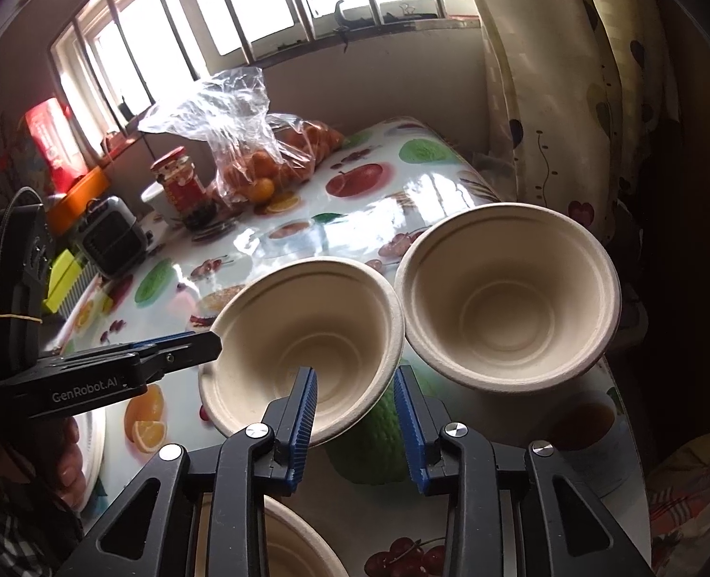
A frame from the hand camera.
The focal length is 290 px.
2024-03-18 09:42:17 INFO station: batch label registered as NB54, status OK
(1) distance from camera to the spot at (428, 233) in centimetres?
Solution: Judging by eye, the spot at (428, 233) is 18.2 centimetres from the camera.
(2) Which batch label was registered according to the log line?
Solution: Batch label NB54
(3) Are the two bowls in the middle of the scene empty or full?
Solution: Both of the bowls are empty.
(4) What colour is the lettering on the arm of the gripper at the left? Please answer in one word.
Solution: White
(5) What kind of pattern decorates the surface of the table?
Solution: The table surface is decorated with a printed pattern of colourful fruit.
